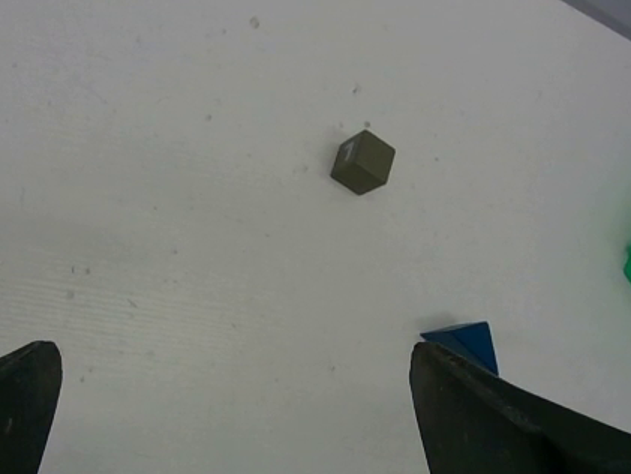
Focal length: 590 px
1. What depth does the camera see the surface at x=11, y=141 at (mm)?
304
2. Please report how much more distance separates the camera from the dark grey-brown cube @ x=363, y=161 than from the surface at x=2, y=255. (Unit: mm)
116
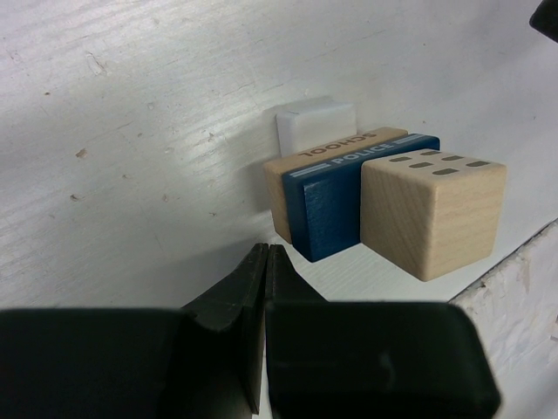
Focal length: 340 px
3. What depth does the camera see the white block @ x=316, y=127 at (mm)?
128
4. Please report how much more distance separates the camera from the surface at x=411, y=58 than from the surface at x=94, y=178. (Unit: mm)
41
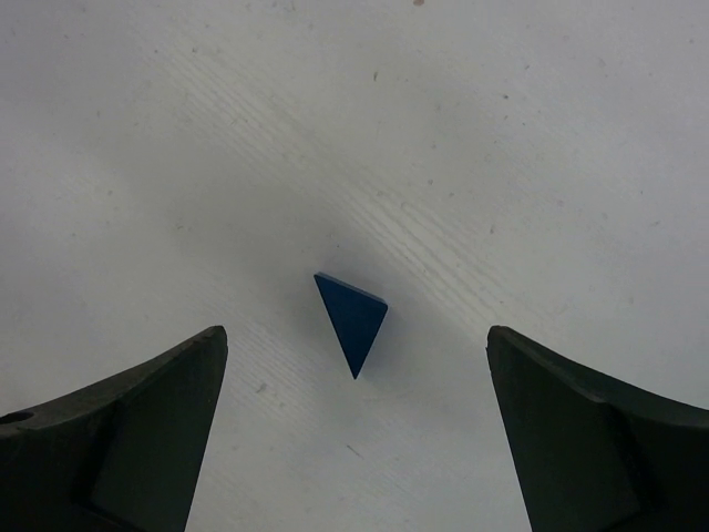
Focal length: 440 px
5. What depth does the camera see the surface at x=236, y=155 at (mm)?
233
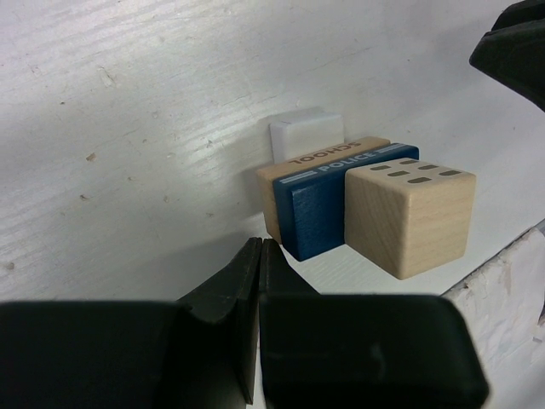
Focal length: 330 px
6. What depth does the camera see the surface at x=249, y=152 at (mm)?
142
